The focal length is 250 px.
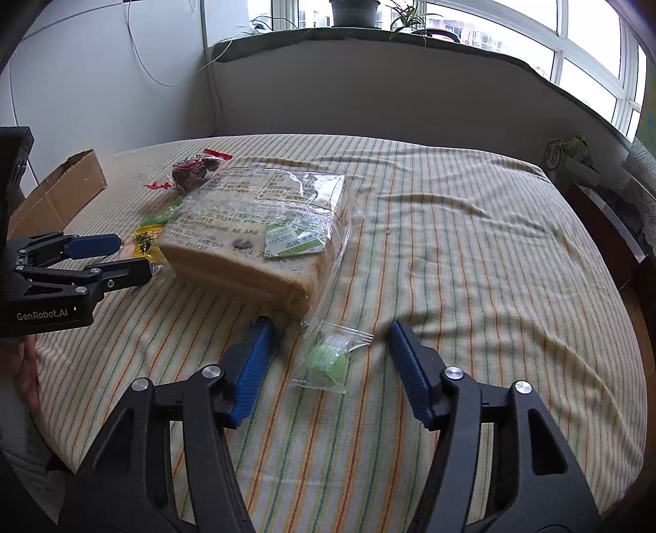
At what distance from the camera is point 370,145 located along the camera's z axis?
27.0 centimetres

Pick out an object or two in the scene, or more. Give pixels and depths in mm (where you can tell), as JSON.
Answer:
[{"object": "loaf", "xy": [263, 234], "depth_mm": 119}, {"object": "striped cloth", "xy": [472, 246], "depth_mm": 161}, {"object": "green carton", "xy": [568, 158]}]

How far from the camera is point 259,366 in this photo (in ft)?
0.296

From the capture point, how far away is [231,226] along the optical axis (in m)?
0.124

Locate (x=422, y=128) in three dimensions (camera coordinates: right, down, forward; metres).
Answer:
(0.255, -0.358, 0.593)

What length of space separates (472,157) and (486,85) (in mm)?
448

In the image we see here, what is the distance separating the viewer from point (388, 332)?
0.380 ft

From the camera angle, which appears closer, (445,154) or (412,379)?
(412,379)

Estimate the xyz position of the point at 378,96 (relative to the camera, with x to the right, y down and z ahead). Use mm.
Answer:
(129, -427, 556)

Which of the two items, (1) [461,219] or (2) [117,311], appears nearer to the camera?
(2) [117,311]

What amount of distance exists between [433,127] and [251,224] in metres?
0.658

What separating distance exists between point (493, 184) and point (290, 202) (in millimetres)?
223

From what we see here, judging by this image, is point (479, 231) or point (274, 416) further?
point (479, 231)

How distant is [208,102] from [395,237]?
2.623 ft

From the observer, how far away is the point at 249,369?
8.0 cm

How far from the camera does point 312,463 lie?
7.7 cm

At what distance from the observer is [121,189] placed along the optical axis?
0.236 metres

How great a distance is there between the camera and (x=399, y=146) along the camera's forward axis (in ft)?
0.895
